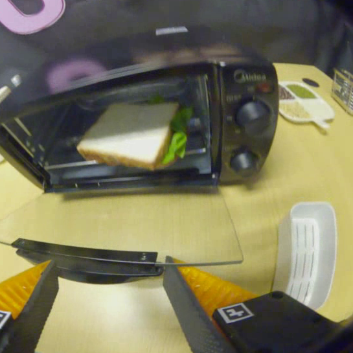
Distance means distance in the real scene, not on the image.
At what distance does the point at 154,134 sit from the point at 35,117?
19.5 centimetres

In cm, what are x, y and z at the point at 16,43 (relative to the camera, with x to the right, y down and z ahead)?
(-47.5, -53.4, 41.5)

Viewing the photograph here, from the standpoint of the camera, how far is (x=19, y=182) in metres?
0.36

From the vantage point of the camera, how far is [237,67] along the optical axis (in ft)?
0.47

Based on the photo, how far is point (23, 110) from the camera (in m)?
0.17

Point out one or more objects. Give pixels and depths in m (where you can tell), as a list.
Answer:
- little clear holder (349, 91)
- white tray (305, 253)
- black toaster oven (247, 136): 0.207 m
- small white dish (304, 102)
- counter (314, 172)

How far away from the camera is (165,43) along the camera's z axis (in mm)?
203

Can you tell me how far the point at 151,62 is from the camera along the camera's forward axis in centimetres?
15.9

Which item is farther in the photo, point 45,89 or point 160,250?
point 160,250

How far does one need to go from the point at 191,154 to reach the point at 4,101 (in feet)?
0.86

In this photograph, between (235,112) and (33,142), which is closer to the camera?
(235,112)

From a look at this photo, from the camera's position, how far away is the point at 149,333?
0.18m

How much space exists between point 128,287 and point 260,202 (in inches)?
8.40

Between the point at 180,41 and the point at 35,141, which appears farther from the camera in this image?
the point at 35,141

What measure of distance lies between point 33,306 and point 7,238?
0.32 metres

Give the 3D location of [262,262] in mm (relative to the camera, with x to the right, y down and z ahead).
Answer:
(115, 116, 229)

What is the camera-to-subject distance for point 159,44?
0.20 metres

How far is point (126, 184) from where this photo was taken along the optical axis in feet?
0.96
